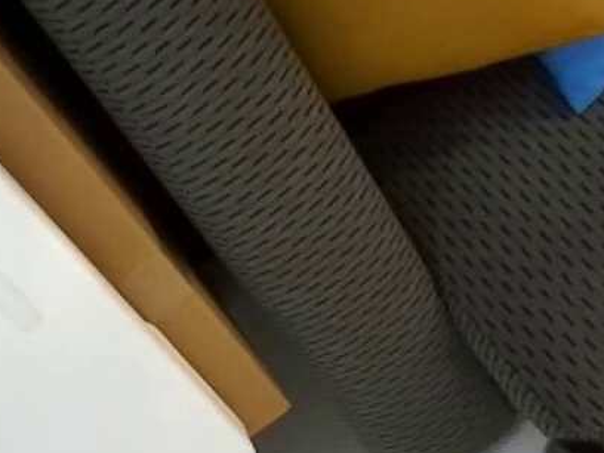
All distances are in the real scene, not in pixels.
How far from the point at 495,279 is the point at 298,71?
0.258 metres

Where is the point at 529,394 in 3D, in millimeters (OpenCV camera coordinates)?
(179, 138, 935)

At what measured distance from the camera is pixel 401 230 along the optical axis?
92.1 cm

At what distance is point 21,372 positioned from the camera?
0.732 m

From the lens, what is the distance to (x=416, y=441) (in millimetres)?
1014

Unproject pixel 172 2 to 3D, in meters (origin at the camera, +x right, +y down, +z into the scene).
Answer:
(-0.084, -0.143, 0.712)

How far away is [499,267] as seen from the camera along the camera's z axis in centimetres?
93.4

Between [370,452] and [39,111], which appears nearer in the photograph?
[39,111]

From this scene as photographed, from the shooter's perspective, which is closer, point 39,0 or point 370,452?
point 39,0

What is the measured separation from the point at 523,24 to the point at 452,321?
0.817ft

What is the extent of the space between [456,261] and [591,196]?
0.362 ft

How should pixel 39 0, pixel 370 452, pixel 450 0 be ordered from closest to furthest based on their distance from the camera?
pixel 39 0
pixel 450 0
pixel 370 452

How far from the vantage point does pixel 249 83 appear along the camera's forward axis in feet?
2.507

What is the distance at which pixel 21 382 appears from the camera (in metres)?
0.736

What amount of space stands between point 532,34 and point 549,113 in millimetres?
102

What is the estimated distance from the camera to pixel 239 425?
84.7cm

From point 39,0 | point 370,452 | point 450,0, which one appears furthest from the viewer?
point 370,452

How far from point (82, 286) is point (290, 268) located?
0.195 metres

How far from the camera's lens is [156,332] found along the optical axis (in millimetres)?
769

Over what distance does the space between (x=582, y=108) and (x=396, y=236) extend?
183 mm

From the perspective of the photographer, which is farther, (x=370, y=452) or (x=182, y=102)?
(x=370, y=452)

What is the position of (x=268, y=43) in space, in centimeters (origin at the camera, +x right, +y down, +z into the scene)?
(-2.5, -12.3, 76.8)

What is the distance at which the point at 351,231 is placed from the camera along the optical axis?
0.865m
